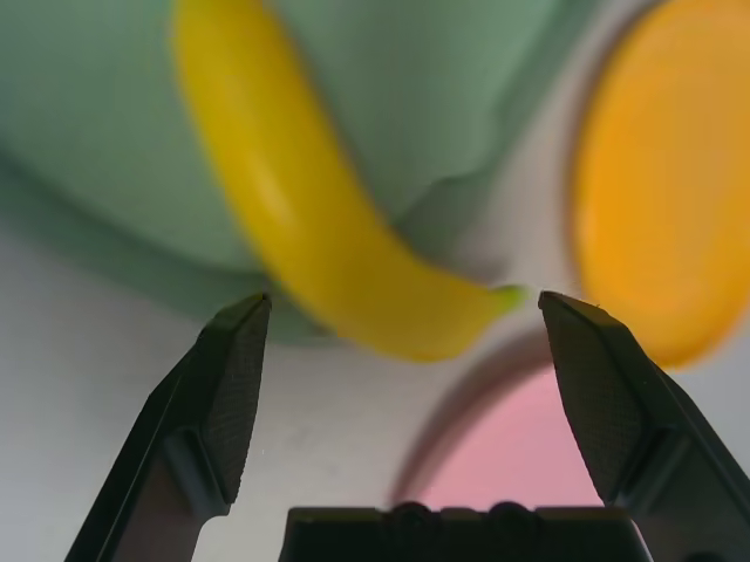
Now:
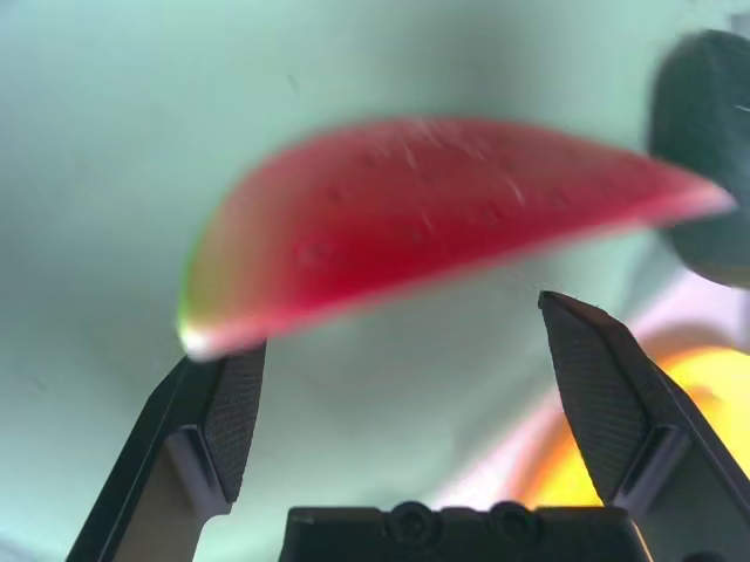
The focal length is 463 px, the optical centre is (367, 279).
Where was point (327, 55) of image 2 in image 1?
out of view
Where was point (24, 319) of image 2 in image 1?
[98, 61]
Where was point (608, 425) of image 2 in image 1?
on the gripper
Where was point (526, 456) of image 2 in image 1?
[546, 132]
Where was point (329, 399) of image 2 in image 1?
[364, 98]
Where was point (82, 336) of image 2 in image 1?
[148, 70]
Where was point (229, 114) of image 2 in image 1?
out of view
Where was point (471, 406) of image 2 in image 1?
[483, 89]
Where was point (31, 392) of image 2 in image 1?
[127, 131]
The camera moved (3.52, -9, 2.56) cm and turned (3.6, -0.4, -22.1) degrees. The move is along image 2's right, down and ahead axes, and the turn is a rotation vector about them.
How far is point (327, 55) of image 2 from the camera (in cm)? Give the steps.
In image 1: out of view, so can't triangulate
Depth by eye ≈ 12.2 cm
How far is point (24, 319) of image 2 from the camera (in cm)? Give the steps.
In image 1: (98, 61)
Lens distortion: small
With the camera's turn undone = (98, 61) rotated by (-3.6, 0.4, 22.1) degrees = (203, 15)
Disparity in y = 15 − 319 = -304 px
Pixels from centre = 15 − 279 = -264 px
Depth = (focal length × move down − pixels from centre × move ahead) ÷ disparity = (463 × (-9) − (-264) × 2.56) ÷ (-304) = (-4167 − (-675.84)) ÷ (-304) = -3491.16 ÷ (-304) = 11.5 cm
